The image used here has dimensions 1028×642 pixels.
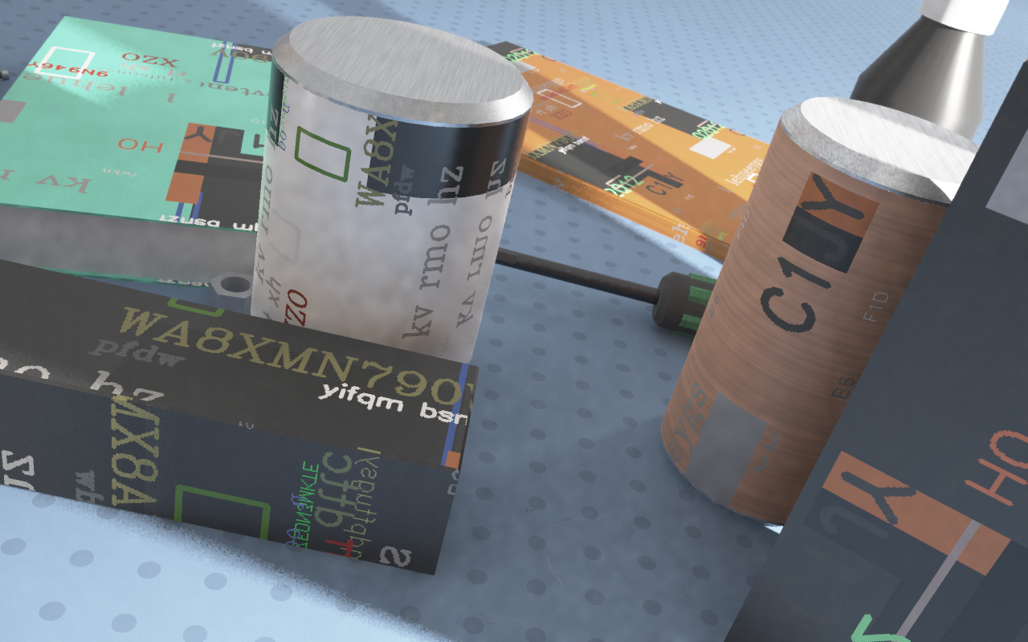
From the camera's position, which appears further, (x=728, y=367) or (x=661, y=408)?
(x=661, y=408)

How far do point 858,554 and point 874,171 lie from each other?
95 mm

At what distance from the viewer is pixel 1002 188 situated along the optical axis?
0.564 feet

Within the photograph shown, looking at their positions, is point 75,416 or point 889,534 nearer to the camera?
point 889,534

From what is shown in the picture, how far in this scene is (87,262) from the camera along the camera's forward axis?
33.1cm

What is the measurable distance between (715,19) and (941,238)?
0.78 m

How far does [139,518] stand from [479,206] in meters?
0.12

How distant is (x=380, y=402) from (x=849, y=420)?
4.59 inches

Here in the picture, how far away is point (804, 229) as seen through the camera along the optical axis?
9.95 inches

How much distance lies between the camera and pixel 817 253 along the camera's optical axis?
25.2cm

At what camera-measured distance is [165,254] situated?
0.33 meters

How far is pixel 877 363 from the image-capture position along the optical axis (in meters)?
0.20

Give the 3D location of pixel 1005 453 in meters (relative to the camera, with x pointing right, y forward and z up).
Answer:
(0.098, 0.189, -0.027)

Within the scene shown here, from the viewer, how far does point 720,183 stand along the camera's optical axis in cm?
51.8

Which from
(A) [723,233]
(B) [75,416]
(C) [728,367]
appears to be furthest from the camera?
(A) [723,233]

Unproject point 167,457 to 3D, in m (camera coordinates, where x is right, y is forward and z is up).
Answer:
(-0.087, 0.237, -0.034)

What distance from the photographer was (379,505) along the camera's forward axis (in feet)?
0.79

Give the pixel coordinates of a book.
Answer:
[134, 155]
